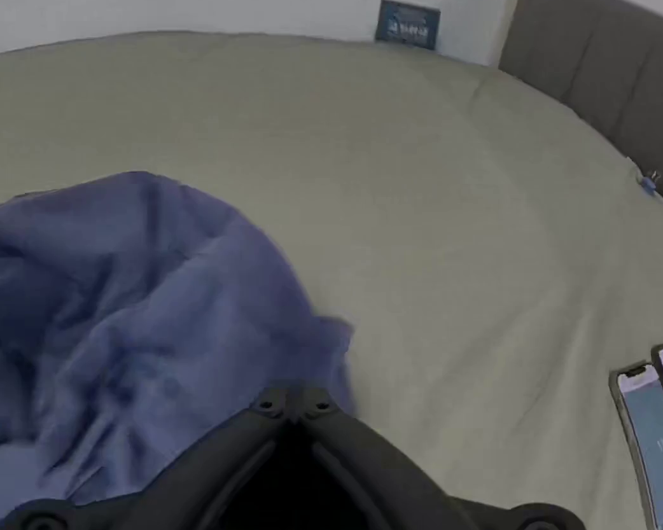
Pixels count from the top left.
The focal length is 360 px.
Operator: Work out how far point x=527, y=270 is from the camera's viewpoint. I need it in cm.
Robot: Somewhere near 29.7 centimeters.
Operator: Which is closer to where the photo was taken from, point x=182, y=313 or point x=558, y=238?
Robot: Going with point x=182, y=313.
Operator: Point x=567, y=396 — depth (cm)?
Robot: About 22.2 centimeters.
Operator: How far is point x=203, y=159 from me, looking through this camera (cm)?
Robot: About 33.3 centimeters.
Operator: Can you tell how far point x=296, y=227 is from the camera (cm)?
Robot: 28.8 centimeters.
